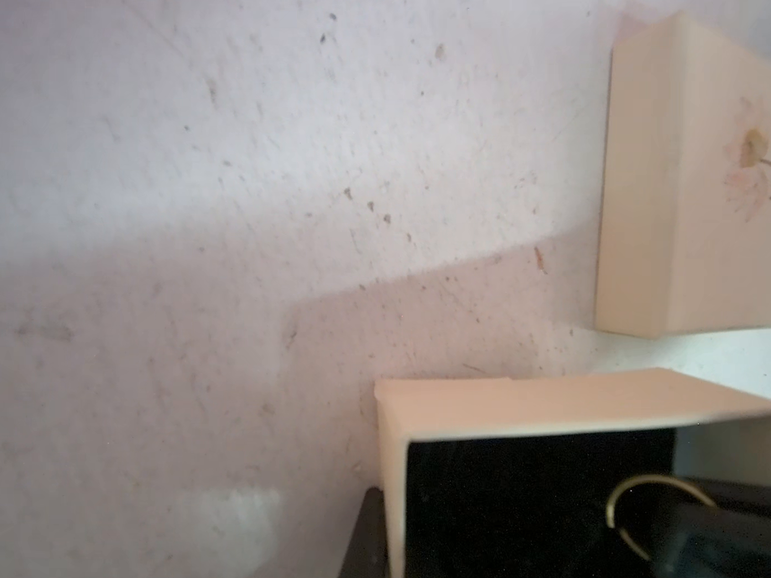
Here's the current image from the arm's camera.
Relative to my fingers, the small cream cardboard box at column 712, row 114 is on my right.
To be level with the small cream cardboard box at column 712, row 114, the gripper must still advance 6.0 cm.
